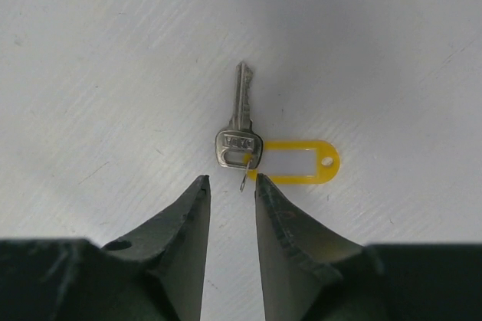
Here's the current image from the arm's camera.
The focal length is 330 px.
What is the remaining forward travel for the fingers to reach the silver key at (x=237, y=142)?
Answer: 2.6 cm
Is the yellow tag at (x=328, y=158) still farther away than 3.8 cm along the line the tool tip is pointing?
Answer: no
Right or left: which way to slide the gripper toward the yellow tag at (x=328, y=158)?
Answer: right
